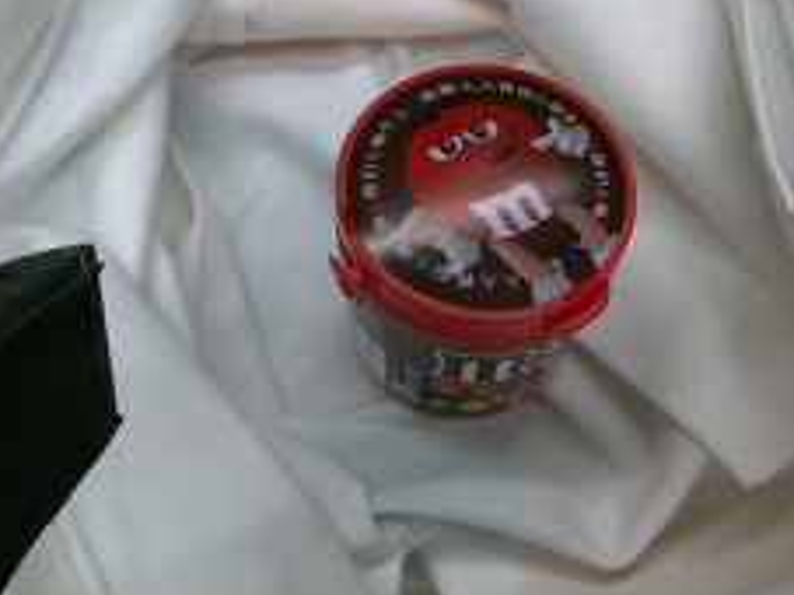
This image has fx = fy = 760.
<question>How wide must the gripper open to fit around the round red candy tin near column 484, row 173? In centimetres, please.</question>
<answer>about 5.9 cm</answer>
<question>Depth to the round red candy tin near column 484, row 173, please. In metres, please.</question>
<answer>about 0.160 m</answer>
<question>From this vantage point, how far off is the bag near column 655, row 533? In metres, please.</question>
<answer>about 0.193 m</answer>
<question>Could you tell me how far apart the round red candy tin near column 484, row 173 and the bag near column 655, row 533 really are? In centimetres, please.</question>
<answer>about 10.4 cm</answer>
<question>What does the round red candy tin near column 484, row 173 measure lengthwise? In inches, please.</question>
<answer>about 3.3 in</answer>
